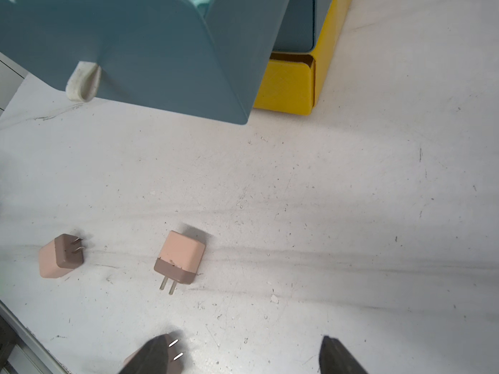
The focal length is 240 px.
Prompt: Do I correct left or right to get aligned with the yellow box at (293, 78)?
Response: right

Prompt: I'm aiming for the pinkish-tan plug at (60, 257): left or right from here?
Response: left

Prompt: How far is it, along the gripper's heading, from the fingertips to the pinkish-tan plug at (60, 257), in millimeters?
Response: roughly 189mm

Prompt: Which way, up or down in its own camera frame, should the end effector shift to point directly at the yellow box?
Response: up

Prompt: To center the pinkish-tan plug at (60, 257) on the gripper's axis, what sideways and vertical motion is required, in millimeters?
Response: left 238mm; down 95mm

